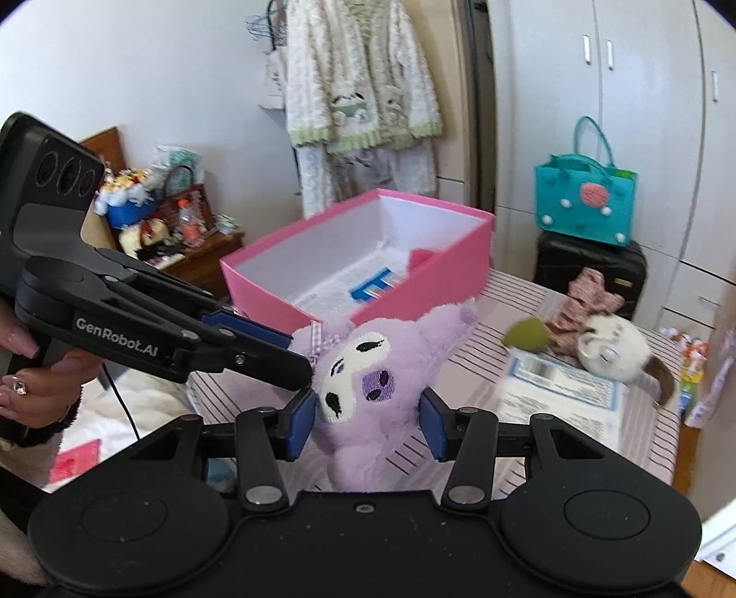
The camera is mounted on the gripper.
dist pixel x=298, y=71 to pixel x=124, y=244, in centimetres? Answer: Around 87 centimetres.
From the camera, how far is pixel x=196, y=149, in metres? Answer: Around 1.23 metres.
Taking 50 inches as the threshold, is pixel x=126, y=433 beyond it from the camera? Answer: No.
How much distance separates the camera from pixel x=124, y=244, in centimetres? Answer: Around 104 centimetres.
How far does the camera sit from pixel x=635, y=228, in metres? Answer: Around 0.82 metres.
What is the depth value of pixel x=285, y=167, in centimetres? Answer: Around 156 centimetres.
